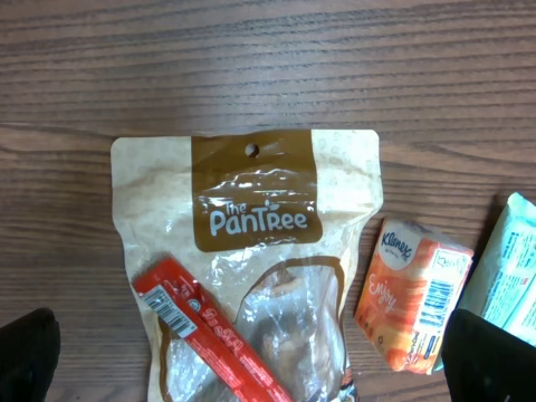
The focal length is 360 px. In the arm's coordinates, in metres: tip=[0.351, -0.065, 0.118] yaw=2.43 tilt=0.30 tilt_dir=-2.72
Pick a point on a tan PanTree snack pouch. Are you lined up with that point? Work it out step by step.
Tan PanTree snack pouch: pixel (252, 204)
Spot straight below the gripper: (218, 230)
Offset right in the image ≈ 0.019 m
Offset up in the image ≈ 0.012 m
Image right, in the arm's axes = (cos(yaw), sin(yaw)) = (cos(2.43), sin(2.43)) = (-0.757, 0.653)
Image up, in the arm's axes = (-sin(yaw), cos(yaw)) = (-0.653, -0.757)
Move = offset right × image right + offset up × image up = 0.019 × (-0.757, 0.653) + 0.012 × (-0.653, -0.757) = (-0.022, 0.003) m
Goal = tip + move = (0.351, -0.065) + (-0.022, 0.003) = (0.329, -0.062) m
Length of the move = √((-0.022)² + 0.003²) = 0.022 m
Lined up (within 0.02 m)? 0.022 ≥ 0.02, so no
